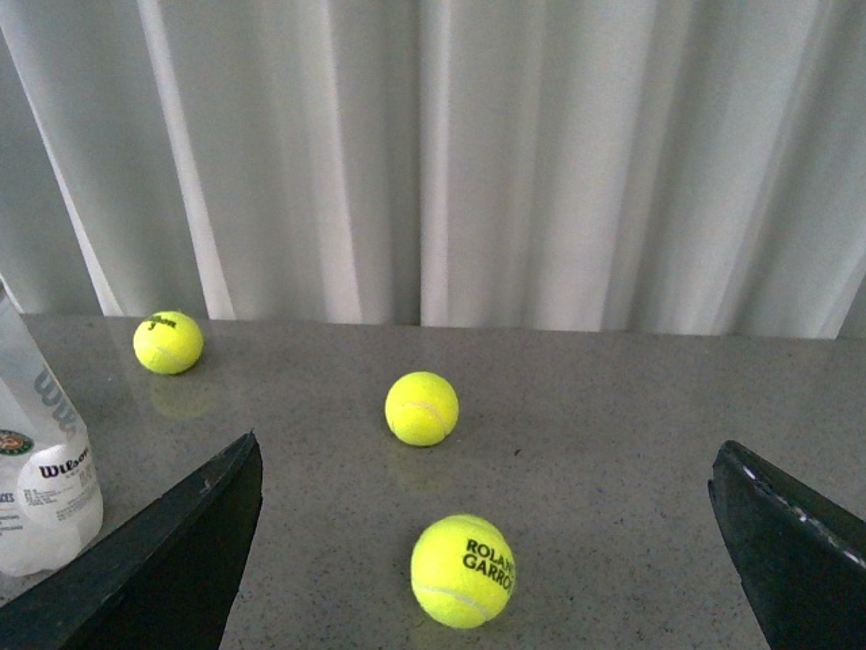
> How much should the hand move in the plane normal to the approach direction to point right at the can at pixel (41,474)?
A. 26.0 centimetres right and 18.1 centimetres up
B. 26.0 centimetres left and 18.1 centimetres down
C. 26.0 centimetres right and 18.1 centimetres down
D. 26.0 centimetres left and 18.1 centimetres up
B
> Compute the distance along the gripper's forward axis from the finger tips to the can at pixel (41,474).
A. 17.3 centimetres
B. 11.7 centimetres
A
